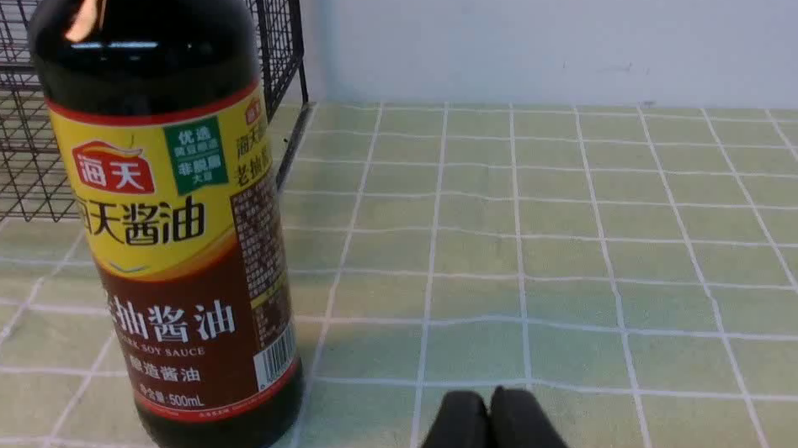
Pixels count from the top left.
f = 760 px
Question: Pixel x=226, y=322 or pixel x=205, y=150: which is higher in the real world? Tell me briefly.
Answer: Of pixel x=226, y=322 and pixel x=205, y=150, pixel x=205, y=150 is higher.

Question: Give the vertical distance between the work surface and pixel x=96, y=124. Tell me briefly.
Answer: Pixel x=96, y=124 is 15.5 cm above the work surface.

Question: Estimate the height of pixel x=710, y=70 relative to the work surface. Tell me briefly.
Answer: Pixel x=710, y=70 is 3.0 cm above the work surface.

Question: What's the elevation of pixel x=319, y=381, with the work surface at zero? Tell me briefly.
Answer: Measured up from the work surface, pixel x=319, y=381 is at 0.0 cm.

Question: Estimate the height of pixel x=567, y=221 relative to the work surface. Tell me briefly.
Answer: Relative to the work surface, the height of pixel x=567, y=221 is 0.0 cm.

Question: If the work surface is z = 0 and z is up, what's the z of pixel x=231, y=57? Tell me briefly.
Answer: Pixel x=231, y=57 is 16.6 cm above the work surface.

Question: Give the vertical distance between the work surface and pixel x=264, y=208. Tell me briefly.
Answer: Pixel x=264, y=208 is 11.2 cm above the work surface.

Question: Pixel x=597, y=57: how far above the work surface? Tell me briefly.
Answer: Relative to the work surface, the height of pixel x=597, y=57 is 3.7 cm.

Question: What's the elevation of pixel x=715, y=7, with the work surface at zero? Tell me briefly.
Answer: Relative to the work surface, the height of pixel x=715, y=7 is 7.7 cm.

